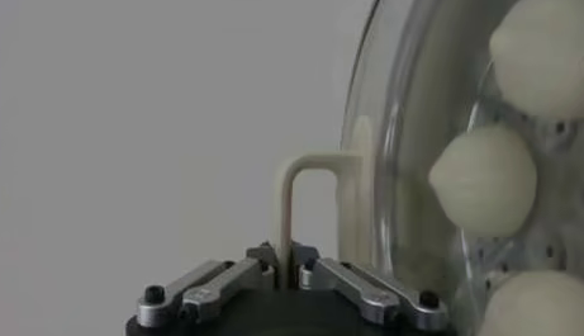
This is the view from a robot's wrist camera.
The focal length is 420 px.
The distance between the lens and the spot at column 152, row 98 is 527 mm.
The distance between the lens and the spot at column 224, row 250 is 542 mm.
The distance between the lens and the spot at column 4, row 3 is 497 mm.
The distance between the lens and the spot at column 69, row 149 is 522 mm.
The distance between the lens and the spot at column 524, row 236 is 272 mm.
